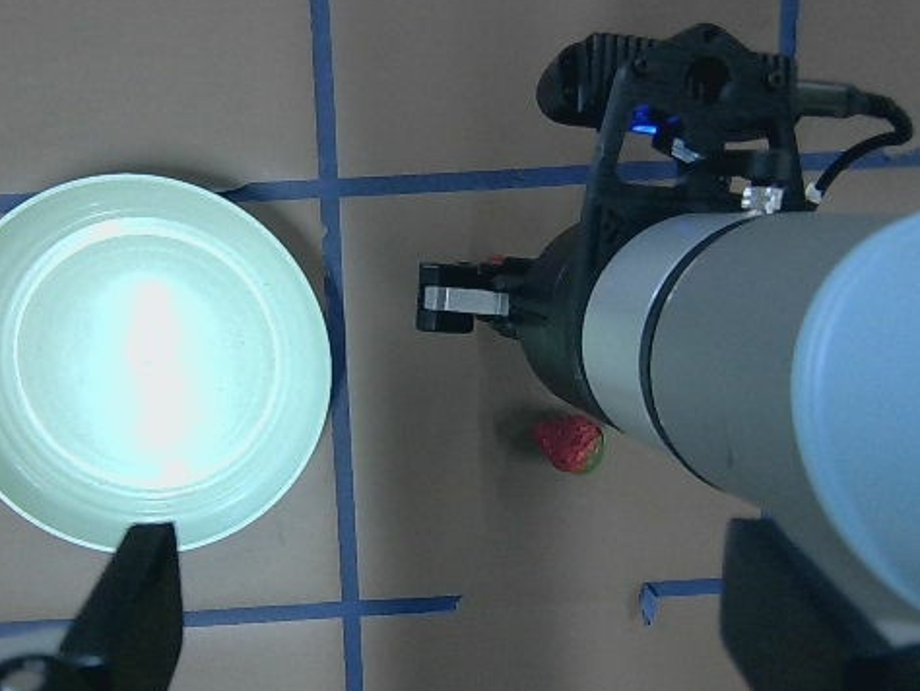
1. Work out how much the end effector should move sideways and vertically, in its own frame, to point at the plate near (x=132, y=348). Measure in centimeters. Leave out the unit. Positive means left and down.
[15.1, 3.9]
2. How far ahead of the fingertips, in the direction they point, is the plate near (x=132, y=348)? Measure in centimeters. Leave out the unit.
31.4
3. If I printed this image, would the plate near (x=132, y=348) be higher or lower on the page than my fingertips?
higher
